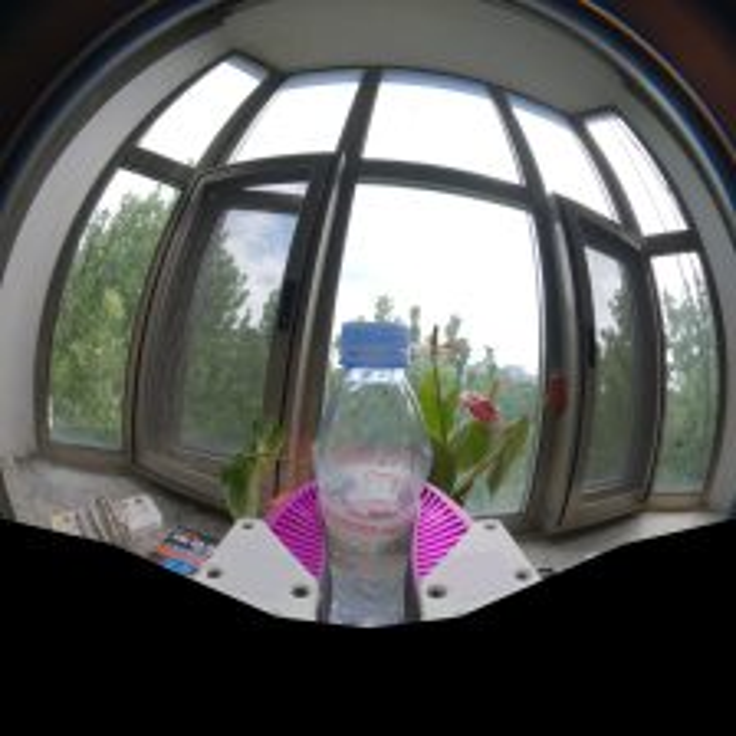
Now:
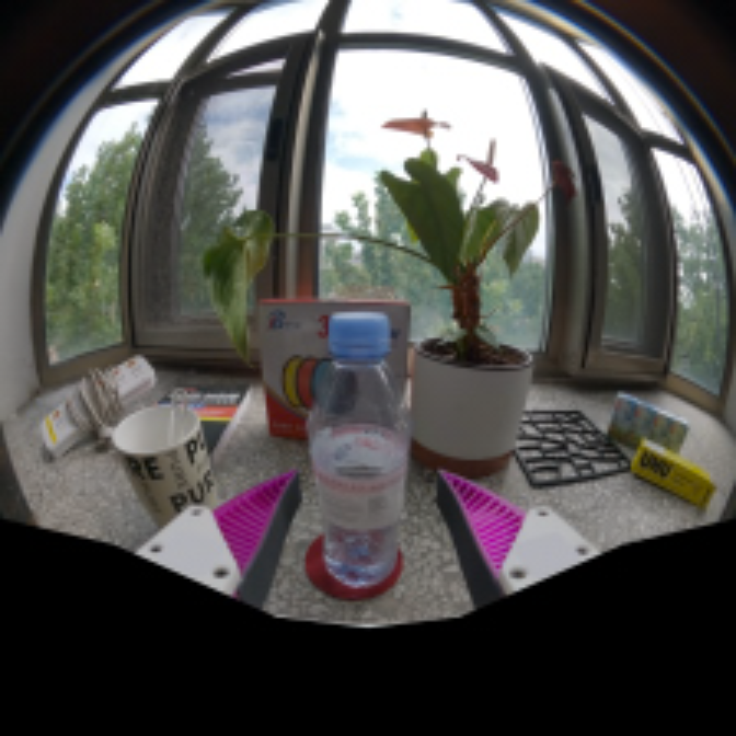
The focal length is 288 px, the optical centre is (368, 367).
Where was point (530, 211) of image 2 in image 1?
[520, 428]
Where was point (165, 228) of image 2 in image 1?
[174, 359]
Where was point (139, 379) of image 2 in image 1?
[147, 520]
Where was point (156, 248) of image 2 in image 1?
[162, 375]
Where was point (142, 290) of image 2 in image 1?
[146, 414]
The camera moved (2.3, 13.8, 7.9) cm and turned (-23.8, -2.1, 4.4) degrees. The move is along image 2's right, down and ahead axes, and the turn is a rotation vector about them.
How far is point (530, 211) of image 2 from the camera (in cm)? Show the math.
Match in image 1: (520, 428)
Lens distortion: too large to triangulate
Estimated depth: about 33.2 cm
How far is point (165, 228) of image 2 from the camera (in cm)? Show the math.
Match in image 1: (174, 359)
Lens distortion: too large to triangulate
Estimated depth: about 62.6 cm
